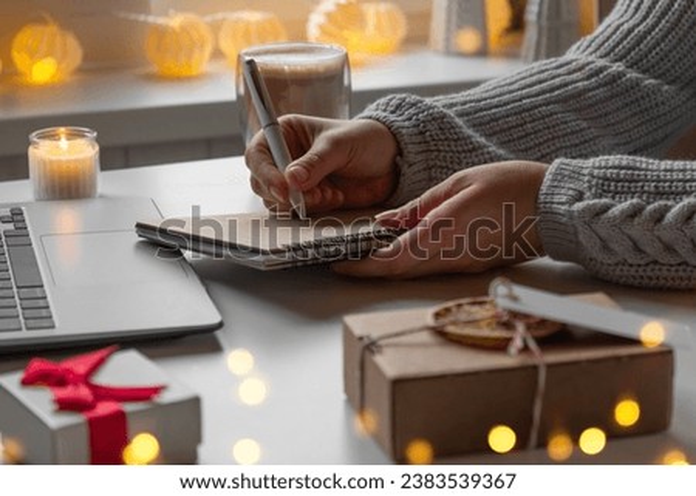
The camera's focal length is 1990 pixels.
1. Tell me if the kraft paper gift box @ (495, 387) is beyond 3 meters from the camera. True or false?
False
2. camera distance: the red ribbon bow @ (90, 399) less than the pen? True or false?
True
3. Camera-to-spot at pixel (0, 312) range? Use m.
1.30 meters
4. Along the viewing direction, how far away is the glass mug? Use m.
1.68 meters
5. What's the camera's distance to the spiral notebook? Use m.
1.42 meters
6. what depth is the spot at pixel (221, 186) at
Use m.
1.70 meters
